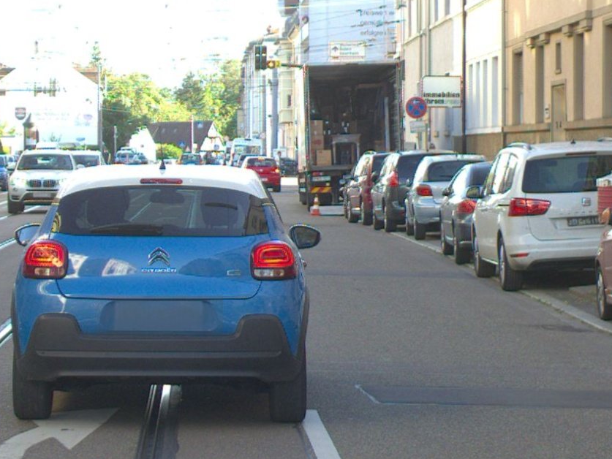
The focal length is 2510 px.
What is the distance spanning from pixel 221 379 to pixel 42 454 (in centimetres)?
114

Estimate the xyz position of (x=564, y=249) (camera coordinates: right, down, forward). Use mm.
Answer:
(2977, 232, 29012)

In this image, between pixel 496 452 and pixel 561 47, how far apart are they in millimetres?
43173

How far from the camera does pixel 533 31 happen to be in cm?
6069

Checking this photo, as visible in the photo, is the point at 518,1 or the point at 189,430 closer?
the point at 189,430

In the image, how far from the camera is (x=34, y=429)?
1390 centimetres

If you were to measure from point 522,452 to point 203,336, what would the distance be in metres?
1.82

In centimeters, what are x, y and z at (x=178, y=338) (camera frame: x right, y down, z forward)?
(-69, 59, 1351)

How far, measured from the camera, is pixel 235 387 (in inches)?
534

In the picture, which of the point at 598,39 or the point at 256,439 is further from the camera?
the point at 598,39

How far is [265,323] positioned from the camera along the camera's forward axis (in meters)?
13.5

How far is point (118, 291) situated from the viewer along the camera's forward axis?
13.5 meters

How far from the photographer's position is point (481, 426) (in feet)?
48.7

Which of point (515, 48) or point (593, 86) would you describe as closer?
point (593, 86)

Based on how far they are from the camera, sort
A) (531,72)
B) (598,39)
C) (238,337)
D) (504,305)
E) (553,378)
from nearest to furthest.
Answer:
(238,337)
(553,378)
(504,305)
(598,39)
(531,72)

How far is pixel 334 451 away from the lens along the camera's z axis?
13.3 metres

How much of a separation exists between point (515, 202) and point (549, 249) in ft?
5.05

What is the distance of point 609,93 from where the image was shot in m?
48.7

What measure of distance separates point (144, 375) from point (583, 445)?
8.09ft

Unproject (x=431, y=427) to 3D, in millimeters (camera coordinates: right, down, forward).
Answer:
(733, 1146, 14685)

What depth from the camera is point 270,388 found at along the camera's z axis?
13691 mm

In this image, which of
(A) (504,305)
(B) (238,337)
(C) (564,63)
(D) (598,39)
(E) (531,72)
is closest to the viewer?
(B) (238,337)

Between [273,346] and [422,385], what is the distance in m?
3.93
